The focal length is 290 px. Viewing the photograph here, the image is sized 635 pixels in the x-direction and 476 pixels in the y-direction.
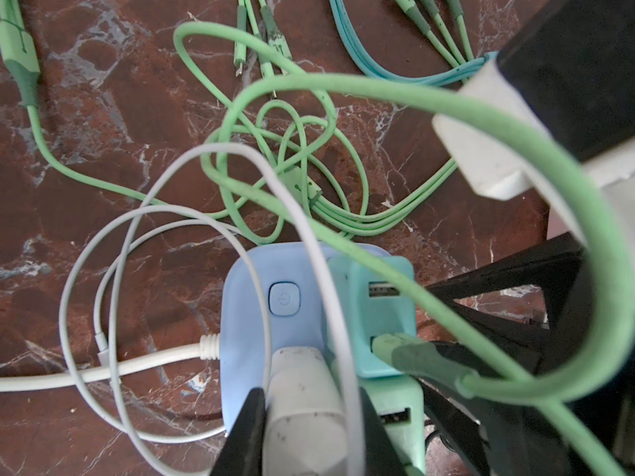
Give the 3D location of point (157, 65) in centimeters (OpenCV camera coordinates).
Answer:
(-9.5, -9.6, 17.2)

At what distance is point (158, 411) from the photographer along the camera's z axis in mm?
162

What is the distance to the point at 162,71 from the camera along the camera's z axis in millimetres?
172

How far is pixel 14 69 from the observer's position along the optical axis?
0.486ft

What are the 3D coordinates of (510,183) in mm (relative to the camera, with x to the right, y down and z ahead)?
(49, -13, 75)

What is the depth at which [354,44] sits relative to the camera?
188 mm

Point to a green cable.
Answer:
(527, 151)

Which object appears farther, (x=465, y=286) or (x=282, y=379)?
(x=465, y=286)

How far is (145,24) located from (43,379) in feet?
0.639

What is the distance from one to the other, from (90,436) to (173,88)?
0.619ft

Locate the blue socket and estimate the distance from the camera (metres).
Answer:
(248, 340), 0.137 metres

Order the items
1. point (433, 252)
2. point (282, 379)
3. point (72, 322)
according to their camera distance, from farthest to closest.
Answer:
point (433, 252), point (72, 322), point (282, 379)

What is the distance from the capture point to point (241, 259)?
0.141 m

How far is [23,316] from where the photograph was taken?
0.502 feet

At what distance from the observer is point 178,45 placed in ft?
0.562

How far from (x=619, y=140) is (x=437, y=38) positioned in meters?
0.186

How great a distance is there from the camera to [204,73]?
17.6cm

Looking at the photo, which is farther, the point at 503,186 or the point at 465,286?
the point at 465,286

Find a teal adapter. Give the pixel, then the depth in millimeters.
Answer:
(379,304), 107 millimeters

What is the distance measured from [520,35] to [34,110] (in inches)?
8.44

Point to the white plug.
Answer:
(303,431)
